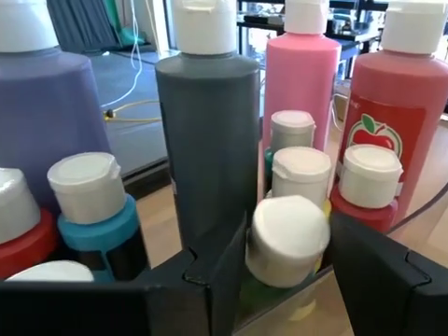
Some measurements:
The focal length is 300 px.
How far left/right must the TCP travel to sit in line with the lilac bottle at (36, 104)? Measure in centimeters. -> left 10.1 cm
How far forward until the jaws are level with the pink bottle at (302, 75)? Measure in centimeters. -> about 9.9 cm
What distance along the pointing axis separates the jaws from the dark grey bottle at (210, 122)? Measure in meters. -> about 0.036 m
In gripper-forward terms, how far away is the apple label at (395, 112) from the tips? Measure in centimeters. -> about 5.3 cm
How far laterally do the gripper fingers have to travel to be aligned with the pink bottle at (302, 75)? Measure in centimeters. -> right 1.6 cm
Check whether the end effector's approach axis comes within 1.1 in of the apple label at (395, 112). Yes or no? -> no
